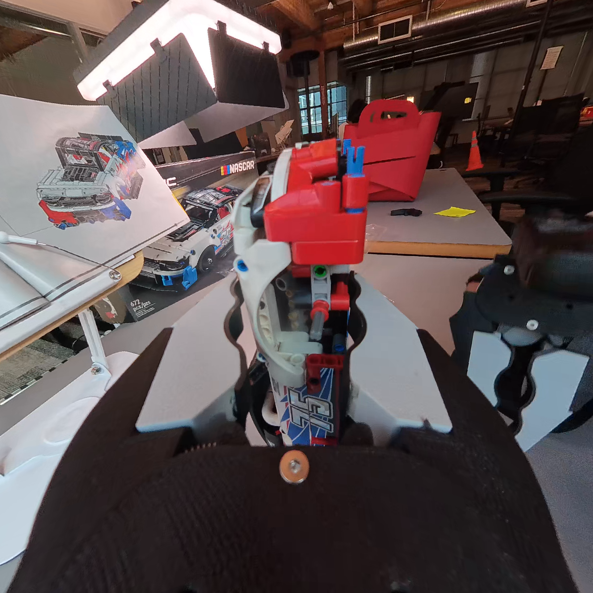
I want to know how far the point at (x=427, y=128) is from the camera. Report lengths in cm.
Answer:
~78.9 cm
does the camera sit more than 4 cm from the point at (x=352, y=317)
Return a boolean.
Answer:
true
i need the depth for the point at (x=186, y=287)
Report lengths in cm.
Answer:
~56.0 cm
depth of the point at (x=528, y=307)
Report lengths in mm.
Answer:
~178 mm
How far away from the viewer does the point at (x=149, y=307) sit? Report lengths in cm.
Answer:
~51.2 cm
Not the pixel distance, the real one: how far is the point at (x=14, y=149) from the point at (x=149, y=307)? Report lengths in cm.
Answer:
~31.0 cm
